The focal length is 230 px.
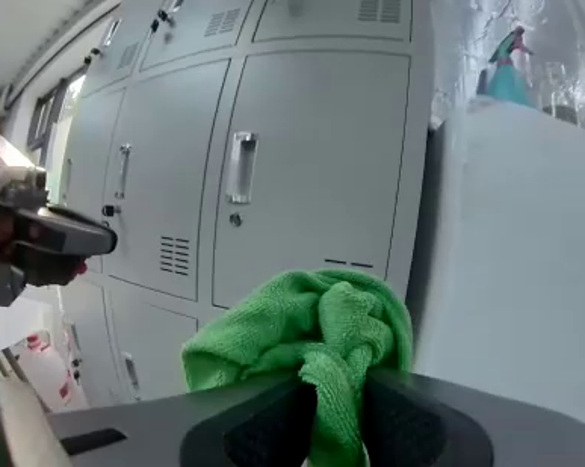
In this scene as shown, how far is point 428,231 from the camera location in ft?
0.921

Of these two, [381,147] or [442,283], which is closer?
[442,283]

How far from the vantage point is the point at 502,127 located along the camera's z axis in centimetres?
19.0

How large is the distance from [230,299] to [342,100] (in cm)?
34.5

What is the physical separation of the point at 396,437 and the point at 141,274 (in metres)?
0.492

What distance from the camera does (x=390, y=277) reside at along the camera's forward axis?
0.927 feet

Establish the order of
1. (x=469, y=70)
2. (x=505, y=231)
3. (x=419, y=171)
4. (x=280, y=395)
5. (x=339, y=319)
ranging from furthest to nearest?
(x=469, y=70)
(x=419, y=171)
(x=505, y=231)
(x=339, y=319)
(x=280, y=395)

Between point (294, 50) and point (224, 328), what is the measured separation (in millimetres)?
413

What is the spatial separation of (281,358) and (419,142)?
12.19 inches

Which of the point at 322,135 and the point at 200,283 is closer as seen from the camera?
the point at 322,135

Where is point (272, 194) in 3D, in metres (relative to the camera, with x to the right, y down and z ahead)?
(-0.029, -0.057, 0.336)

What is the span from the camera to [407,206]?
27.8 centimetres

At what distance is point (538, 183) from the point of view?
174 millimetres

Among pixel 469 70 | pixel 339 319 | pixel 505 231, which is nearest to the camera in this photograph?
pixel 339 319

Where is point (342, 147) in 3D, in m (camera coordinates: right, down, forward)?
(0.066, -0.121, 0.306)

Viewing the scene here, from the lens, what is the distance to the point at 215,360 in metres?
0.094

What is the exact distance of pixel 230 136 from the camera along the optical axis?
0.359 metres

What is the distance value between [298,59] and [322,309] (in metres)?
0.386

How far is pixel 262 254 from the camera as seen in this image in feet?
1.116

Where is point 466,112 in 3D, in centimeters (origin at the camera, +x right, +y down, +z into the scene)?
(19.5, -15.1, 20.7)

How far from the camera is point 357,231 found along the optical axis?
0.298m

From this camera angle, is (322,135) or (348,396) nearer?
(348,396)

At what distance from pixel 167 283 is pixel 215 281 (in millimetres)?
110
